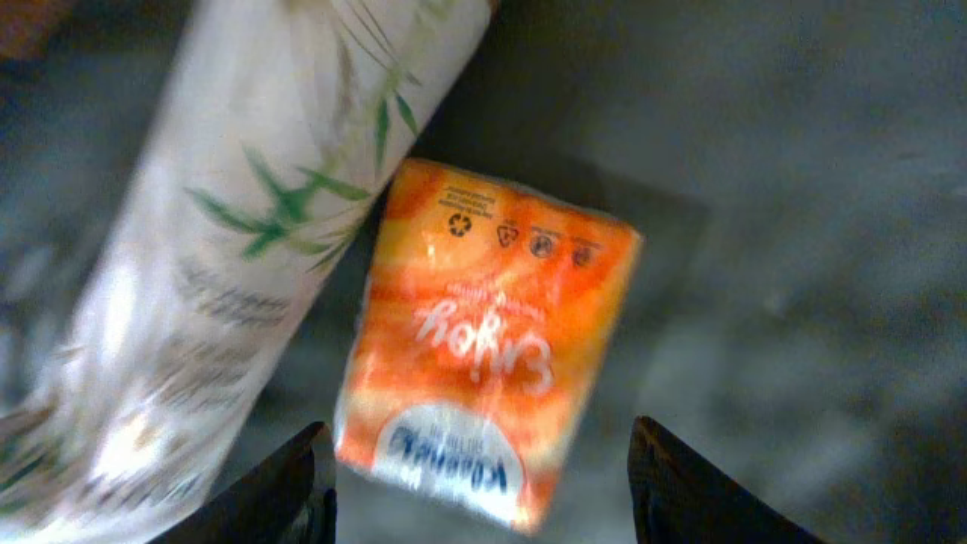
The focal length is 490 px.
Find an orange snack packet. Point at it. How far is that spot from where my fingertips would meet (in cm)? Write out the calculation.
Where the fingertips would meet: at (479, 447), depth: about 9.5 cm
Orange snack packet: at (502, 271), depth: about 10.6 cm
Ahead = object depth - fingertip depth = 10.6 - 9.5 = 1.1 cm
Right of the fingertips: about 0.5 cm
Down from the fingertips: about -3.4 cm
Total distance = sqrt(ahead^2 + right^2 + down^2) = sqrt(1.1^2 + 0.5^2 + (-3.4)^2) = 3.6 cm
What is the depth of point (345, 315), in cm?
13.5
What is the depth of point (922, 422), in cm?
12.0
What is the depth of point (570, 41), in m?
0.12
